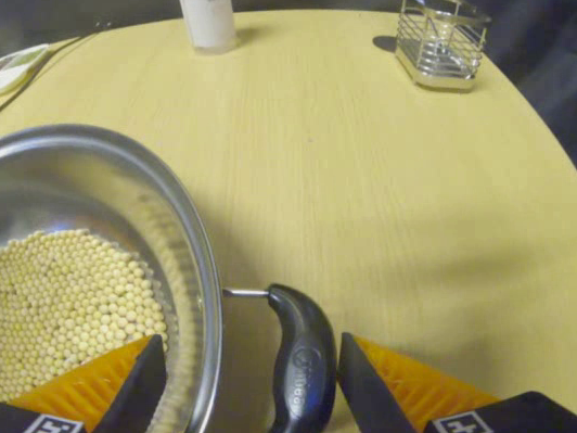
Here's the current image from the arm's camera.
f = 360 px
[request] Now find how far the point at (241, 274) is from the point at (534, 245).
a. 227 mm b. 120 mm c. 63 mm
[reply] a. 227 mm
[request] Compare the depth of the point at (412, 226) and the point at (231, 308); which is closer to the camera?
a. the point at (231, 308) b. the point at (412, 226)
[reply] a. the point at (231, 308)
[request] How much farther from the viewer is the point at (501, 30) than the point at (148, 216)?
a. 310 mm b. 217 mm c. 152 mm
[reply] a. 310 mm
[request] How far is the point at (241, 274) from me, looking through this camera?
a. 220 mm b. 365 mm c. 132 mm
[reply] a. 220 mm
